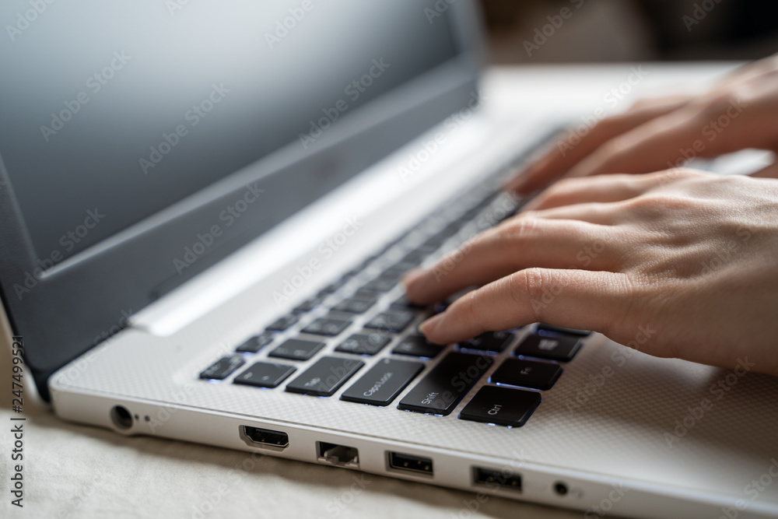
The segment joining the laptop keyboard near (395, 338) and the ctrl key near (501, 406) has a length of 0.060m.
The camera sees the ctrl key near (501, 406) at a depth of 0.288m.
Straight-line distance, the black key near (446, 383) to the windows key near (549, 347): 0.038m.
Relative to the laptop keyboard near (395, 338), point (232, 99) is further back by 0.072m.
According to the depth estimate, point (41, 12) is 0.327m from the camera.
